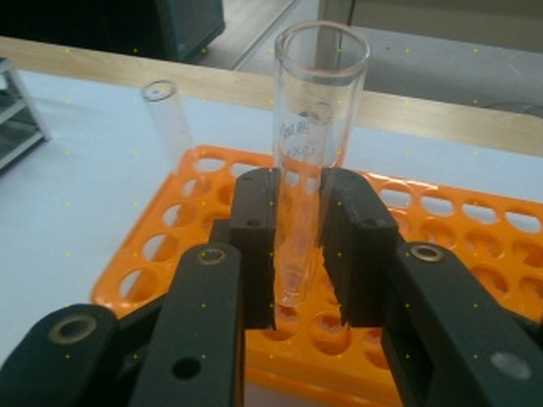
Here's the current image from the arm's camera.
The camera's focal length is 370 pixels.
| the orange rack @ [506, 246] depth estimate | 184 mm |
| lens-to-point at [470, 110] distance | 391 mm |
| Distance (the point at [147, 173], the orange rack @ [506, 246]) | 248 mm |
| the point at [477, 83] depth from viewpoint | 1777 mm |
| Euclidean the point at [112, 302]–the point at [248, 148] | 185 mm |
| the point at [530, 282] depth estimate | 173 mm |
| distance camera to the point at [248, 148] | 316 mm |
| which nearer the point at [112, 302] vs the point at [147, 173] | the point at [112, 302] |
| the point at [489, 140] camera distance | 356 mm |
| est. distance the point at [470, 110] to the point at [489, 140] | 50 mm |
